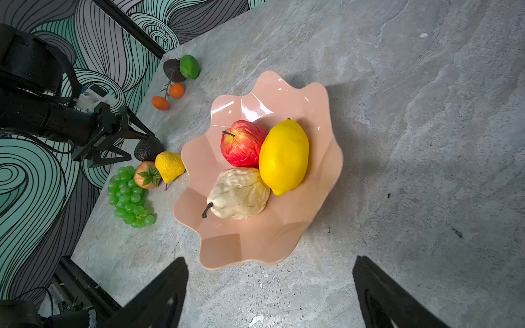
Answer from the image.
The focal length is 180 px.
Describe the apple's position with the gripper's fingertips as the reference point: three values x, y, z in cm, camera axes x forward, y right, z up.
[14.5, -3.3, 7.8]

